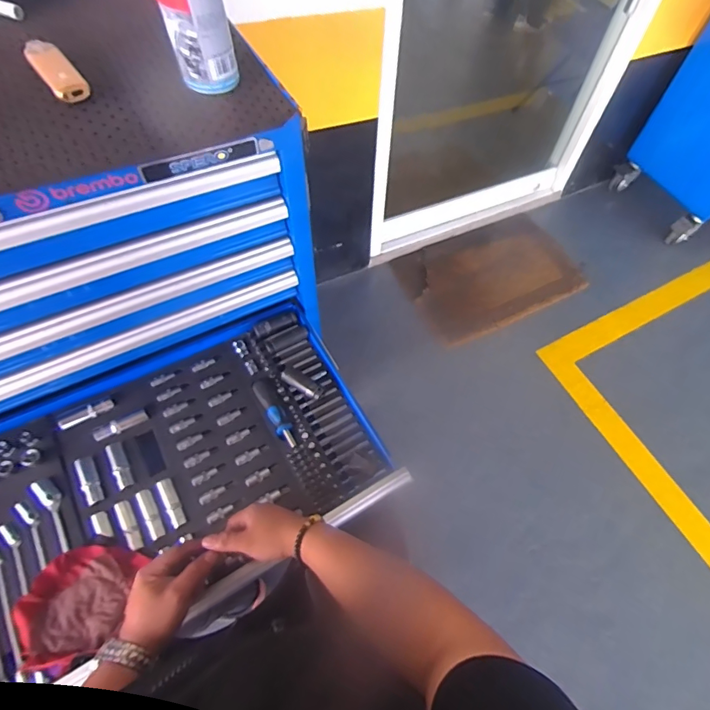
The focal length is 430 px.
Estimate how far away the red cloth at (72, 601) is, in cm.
58.1
